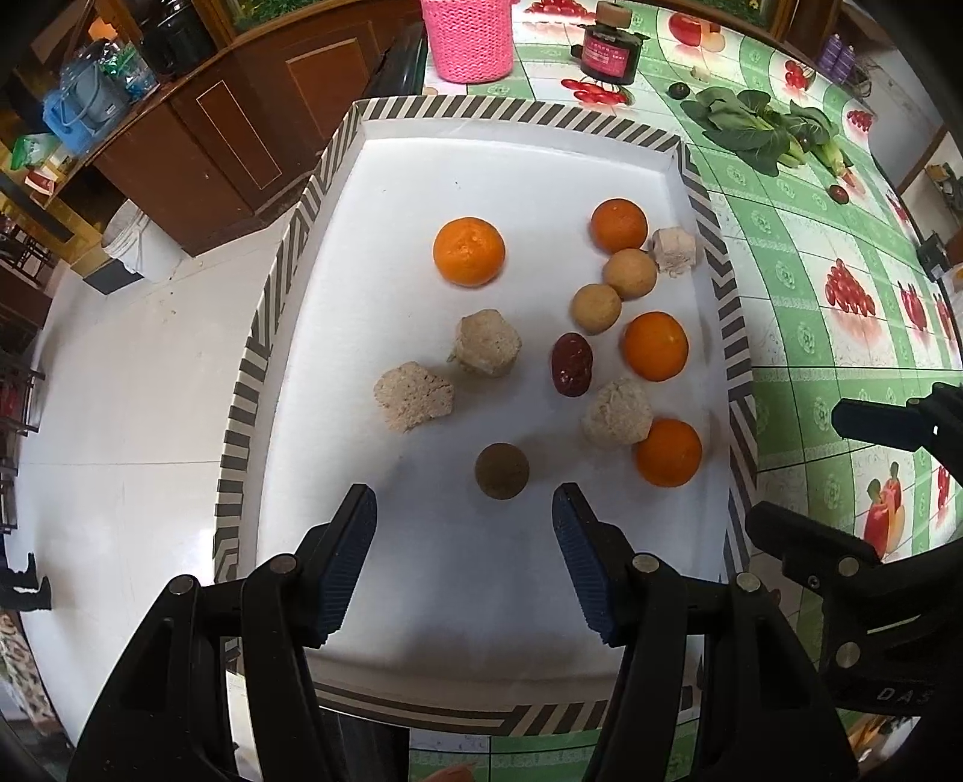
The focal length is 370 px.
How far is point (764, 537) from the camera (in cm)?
8.6
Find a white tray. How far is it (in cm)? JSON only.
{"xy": [422, 156], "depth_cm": 20.7}
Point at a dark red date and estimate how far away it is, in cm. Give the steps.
Location: (570, 364)
Edges: (571, 332), (571, 397)
Span in pixels = 397 - 332 = 65 px
Real span: about 2.8 cm
Distance from the camera = focal length * real span / span in pixels = 370 * 2.8 / 65 = 15.9 cm
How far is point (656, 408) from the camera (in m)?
0.162
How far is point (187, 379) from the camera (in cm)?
103.0
